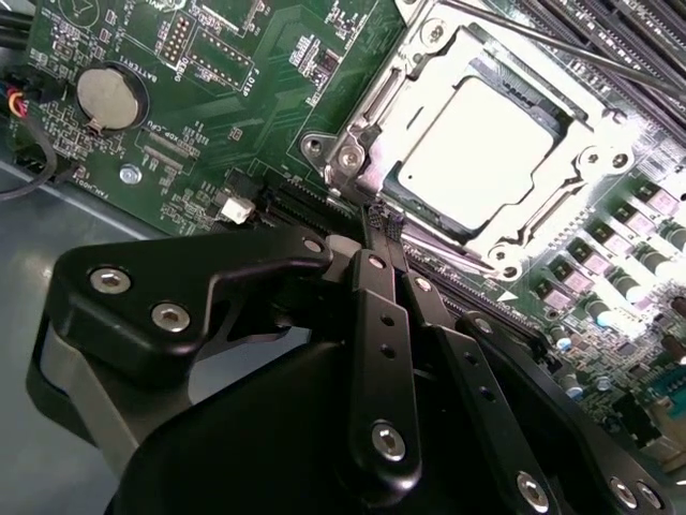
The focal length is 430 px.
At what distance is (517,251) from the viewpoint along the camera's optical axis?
0.164 m

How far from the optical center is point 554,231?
0.164 m

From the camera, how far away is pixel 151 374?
68 mm

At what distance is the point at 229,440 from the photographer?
2.46 inches

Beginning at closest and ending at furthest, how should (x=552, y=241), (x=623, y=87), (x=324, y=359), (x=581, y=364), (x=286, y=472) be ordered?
(x=286, y=472)
(x=324, y=359)
(x=623, y=87)
(x=552, y=241)
(x=581, y=364)

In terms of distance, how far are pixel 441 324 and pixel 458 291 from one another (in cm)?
6.9

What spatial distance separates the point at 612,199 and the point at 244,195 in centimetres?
13.5

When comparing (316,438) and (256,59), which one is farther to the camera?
(256,59)

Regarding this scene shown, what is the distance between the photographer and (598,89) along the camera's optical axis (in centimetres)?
13.9

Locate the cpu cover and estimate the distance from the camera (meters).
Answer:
[374, 101], 0.138 meters

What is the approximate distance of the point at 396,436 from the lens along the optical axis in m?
0.066

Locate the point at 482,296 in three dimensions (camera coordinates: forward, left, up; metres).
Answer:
(0.181, -0.060, -0.018)

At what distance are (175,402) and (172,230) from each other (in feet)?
0.368

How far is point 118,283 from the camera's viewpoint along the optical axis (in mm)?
73

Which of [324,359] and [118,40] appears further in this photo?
[118,40]

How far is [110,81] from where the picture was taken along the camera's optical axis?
136mm

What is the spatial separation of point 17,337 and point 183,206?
10.4 centimetres

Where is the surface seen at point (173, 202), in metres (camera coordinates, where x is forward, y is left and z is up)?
(0.163, 0.065, 0.020)
